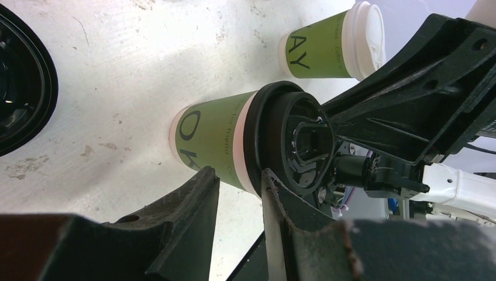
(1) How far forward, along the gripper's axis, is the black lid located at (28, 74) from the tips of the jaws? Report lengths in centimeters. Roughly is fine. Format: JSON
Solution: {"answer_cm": 4}
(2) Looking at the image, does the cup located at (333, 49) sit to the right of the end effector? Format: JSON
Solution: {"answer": true}
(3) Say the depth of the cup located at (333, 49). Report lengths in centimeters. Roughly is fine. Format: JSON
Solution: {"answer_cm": 29}
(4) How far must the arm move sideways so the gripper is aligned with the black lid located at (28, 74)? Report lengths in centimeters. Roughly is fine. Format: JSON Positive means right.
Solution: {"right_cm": -12}
